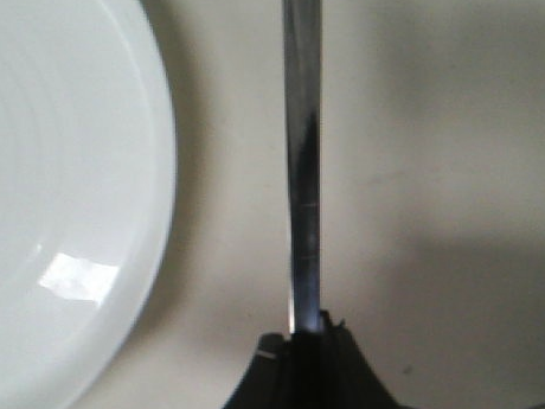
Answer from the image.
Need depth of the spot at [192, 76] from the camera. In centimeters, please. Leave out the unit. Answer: 18.0
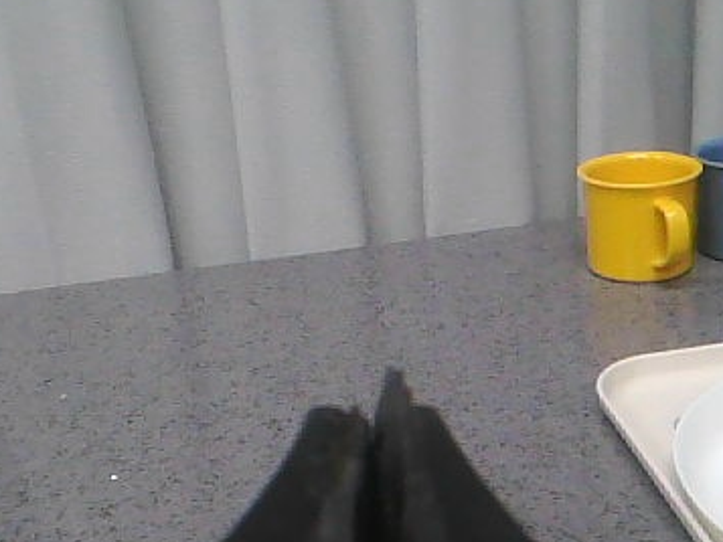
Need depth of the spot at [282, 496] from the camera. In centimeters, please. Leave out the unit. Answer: 9.6
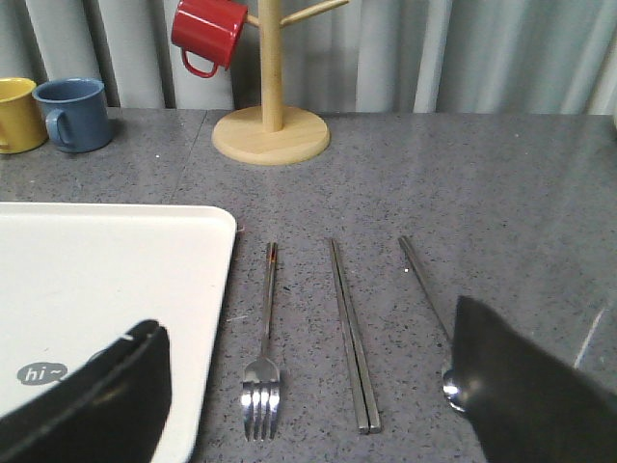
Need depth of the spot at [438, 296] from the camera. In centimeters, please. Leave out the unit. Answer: 38.7
